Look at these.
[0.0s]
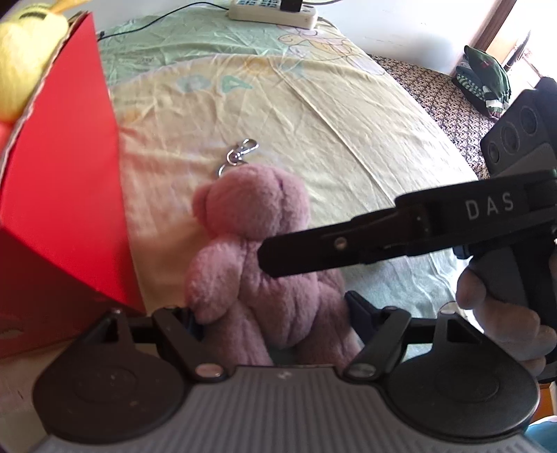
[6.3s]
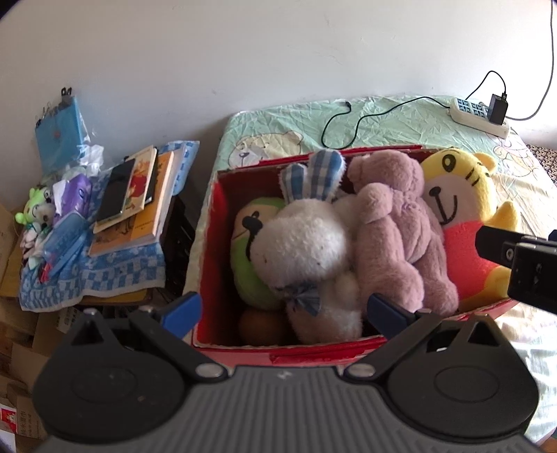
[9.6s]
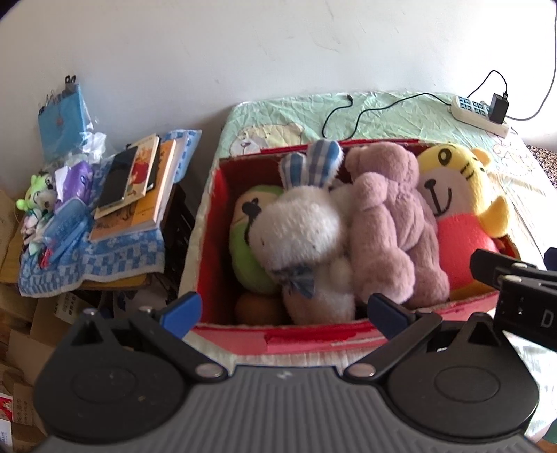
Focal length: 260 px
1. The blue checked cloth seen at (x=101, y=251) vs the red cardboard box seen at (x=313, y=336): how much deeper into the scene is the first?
around 24.1 cm
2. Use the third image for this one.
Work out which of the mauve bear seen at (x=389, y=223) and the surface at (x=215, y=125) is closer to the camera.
the mauve bear seen at (x=389, y=223)
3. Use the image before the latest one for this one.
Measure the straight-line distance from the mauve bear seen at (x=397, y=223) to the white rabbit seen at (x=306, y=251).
around 7.2 cm
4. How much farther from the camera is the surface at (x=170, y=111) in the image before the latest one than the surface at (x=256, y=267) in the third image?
36.5 cm
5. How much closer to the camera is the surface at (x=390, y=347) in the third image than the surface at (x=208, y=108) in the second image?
54.0 cm
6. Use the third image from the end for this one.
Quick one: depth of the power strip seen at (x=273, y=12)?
around 34.6 cm
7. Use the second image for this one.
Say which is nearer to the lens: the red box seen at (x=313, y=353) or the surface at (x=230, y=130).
the red box seen at (x=313, y=353)
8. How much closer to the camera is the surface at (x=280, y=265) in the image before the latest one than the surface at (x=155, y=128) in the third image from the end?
3.6 cm
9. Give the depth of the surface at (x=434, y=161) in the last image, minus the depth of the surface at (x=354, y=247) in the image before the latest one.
4.7 cm
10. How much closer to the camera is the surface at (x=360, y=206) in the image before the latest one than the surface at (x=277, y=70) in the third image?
37.4 cm
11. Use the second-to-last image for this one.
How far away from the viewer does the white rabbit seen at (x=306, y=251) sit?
around 16.7 cm
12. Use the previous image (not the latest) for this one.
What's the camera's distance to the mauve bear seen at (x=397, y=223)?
around 17.9 cm
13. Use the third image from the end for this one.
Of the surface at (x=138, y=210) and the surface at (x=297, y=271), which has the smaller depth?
the surface at (x=297, y=271)
